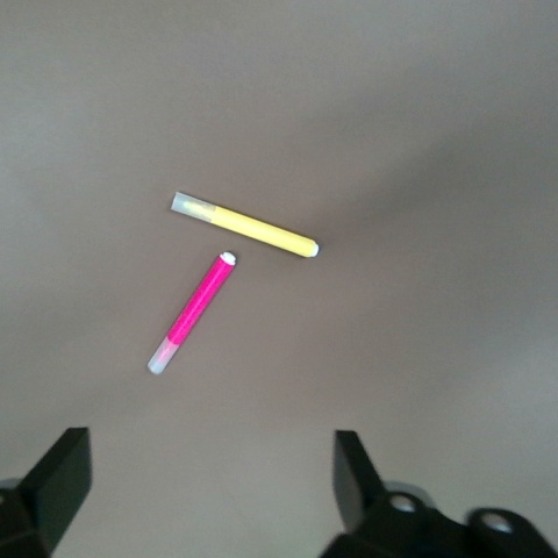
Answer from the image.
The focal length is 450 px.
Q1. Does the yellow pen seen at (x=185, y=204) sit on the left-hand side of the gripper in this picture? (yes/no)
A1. yes

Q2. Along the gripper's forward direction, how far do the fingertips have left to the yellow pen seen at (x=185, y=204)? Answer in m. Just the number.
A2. 0.228

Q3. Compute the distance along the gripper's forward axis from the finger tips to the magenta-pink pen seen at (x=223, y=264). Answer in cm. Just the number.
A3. 24.3

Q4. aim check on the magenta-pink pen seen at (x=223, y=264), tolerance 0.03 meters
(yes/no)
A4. no

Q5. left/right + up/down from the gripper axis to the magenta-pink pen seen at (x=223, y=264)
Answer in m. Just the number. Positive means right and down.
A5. -0.006, -0.046

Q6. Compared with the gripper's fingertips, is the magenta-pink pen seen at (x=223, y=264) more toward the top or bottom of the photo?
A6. top

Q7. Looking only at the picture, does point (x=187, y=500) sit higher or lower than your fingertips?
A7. lower

